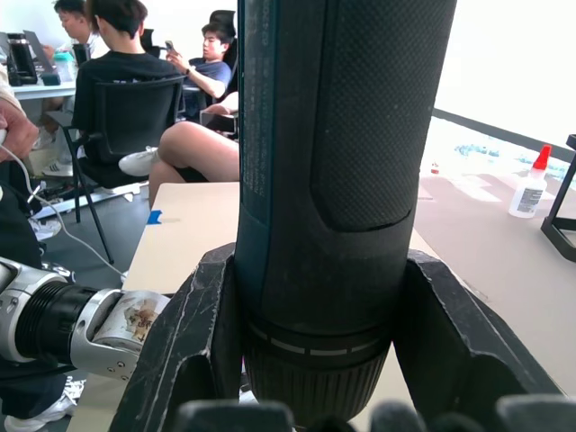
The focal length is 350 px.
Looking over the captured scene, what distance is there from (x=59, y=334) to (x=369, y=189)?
275 mm

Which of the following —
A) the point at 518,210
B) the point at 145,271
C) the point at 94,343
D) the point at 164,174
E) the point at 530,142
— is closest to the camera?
the point at 94,343

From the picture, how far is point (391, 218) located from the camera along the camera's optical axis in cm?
6.5

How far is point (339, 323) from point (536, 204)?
628 mm

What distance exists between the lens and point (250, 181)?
6.7 cm

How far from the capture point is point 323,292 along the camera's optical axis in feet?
0.220

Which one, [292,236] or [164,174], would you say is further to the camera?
[164,174]

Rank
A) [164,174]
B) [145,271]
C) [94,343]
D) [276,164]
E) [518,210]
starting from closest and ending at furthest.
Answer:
[276,164] < [94,343] < [145,271] < [518,210] < [164,174]

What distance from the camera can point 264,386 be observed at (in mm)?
84

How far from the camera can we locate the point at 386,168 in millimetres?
60

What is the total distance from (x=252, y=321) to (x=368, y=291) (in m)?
0.026

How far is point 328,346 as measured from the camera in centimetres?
7.2

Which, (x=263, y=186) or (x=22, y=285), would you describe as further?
(x=22, y=285)

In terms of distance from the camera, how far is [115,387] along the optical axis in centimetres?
29.0

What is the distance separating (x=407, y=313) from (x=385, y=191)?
0.032m

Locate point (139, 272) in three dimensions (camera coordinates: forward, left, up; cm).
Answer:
(42.0, 18.1, -6.9)

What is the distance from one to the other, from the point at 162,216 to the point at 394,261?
0.519 metres

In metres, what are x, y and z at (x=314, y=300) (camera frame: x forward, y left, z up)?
(0.068, -0.005, -0.016)

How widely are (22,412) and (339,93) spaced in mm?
1166

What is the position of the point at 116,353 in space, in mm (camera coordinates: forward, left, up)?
(240, 120, -95)

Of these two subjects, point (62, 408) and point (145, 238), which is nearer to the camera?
point (145, 238)

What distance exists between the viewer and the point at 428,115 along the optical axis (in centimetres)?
6.2

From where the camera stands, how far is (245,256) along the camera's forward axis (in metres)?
0.073
